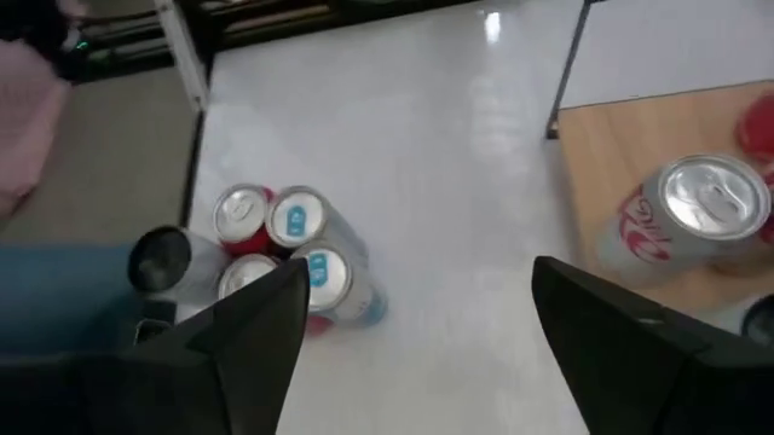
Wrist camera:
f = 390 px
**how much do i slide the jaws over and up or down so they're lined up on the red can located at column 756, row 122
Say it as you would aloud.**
right thirty centimetres and up two centimetres

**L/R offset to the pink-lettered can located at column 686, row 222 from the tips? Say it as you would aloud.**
right sixteen centimetres

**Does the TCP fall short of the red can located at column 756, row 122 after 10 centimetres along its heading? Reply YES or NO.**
YES

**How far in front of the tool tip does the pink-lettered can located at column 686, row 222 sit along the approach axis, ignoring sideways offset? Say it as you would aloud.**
eleven centimetres

